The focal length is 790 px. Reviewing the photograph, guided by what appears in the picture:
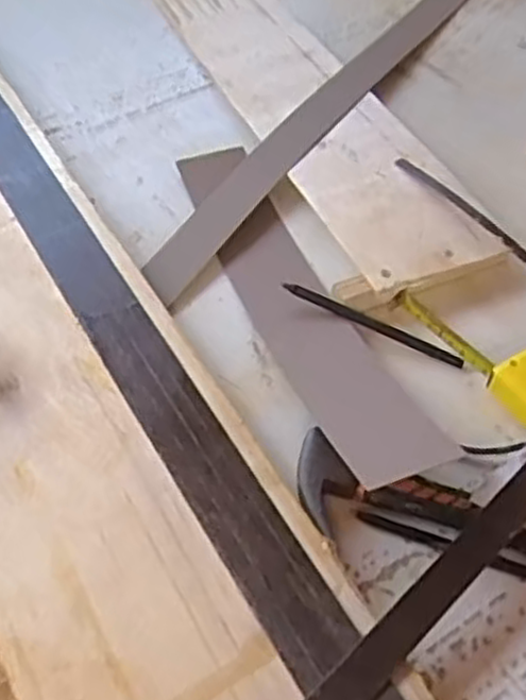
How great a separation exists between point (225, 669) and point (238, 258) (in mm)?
306

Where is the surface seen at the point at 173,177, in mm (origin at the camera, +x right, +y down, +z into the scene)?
(-76, -147, 664)

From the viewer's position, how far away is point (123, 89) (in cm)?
73.7

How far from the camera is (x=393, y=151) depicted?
0.66 m

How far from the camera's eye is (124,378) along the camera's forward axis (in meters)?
0.52

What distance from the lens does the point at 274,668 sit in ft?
1.38

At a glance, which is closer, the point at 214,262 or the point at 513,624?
the point at 513,624

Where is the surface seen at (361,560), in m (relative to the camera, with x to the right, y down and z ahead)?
(0.058, 0.123, 0.480)

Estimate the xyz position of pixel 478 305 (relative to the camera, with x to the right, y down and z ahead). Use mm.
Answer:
(159, -34, 587)

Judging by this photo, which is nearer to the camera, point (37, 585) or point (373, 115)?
point (37, 585)

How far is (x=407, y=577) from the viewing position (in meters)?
0.47

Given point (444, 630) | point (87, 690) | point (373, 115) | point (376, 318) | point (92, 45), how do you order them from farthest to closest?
point (92, 45) > point (373, 115) > point (376, 318) > point (444, 630) > point (87, 690)

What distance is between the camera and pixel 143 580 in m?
0.44

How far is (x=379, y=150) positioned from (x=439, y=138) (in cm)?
6.1

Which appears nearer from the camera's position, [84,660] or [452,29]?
[84,660]

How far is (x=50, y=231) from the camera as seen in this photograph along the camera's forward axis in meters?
0.59

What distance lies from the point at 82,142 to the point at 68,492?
354mm

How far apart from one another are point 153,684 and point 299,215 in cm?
36.1

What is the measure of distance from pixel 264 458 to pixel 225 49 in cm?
46.7

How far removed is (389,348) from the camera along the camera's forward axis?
559mm

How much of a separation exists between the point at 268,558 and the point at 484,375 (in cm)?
20.1

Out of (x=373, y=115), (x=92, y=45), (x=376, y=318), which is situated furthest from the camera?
(x=92, y=45)

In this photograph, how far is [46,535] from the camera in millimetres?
455
